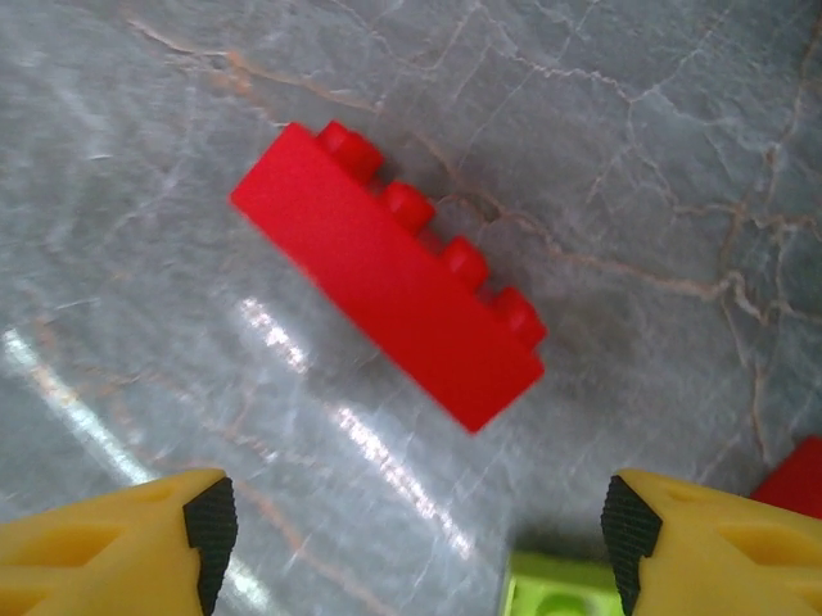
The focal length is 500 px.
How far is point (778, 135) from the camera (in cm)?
10.5
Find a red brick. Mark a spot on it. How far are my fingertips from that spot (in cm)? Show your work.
Where the fingertips would meet: at (418, 492), depth ≈ 9.3 cm
Red brick: at (385, 302), depth ≈ 9.1 cm
Ahead = object depth − fingertip depth = 9.1 − 9.3 = -0.2 cm
Right of the fingertips ≈ -0.6 cm
Down from the fingertips ≈ -3.5 cm
Straight-line distance = √(ahead² + right² + down²) = √((-0.2)² + (-0.6)² + (-3.5)²) = 3.6 cm
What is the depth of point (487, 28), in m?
0.108
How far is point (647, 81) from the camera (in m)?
0.106
